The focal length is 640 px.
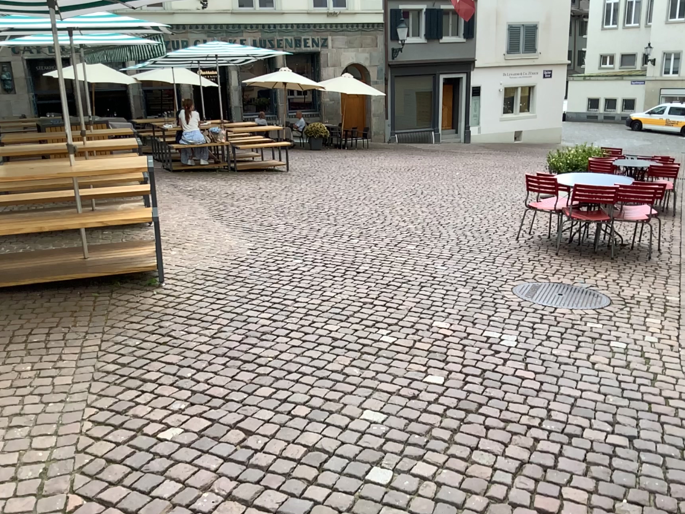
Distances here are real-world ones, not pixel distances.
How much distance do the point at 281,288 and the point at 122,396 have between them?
1817 mm

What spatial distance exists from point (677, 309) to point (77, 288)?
4468 millimetres

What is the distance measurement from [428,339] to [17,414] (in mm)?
2282

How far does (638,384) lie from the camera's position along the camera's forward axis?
134 inches

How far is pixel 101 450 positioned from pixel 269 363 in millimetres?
1080

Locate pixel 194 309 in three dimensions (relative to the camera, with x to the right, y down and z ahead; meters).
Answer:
(-1.01, 0.36, 4.32)

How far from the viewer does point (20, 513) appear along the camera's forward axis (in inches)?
88.9

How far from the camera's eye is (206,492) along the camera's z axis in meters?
2.37

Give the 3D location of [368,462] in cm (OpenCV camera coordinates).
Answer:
(11, 83, 257)

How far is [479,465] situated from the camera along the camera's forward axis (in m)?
2.58

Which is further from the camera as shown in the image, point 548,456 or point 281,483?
point 548,456

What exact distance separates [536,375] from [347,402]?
1.11 metres

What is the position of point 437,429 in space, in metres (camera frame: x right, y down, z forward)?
(0.43, 0.77, 2.85)

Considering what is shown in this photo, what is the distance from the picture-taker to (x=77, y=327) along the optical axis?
4017 mm

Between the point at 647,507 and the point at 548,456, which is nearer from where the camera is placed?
the point at 647,507

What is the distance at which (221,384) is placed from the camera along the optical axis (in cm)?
325

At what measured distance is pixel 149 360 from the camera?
353cm

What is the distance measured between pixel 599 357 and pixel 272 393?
1.97 meters

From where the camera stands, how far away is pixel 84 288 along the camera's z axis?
4768 millimetres

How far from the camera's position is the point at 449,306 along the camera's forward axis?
4.59 meters
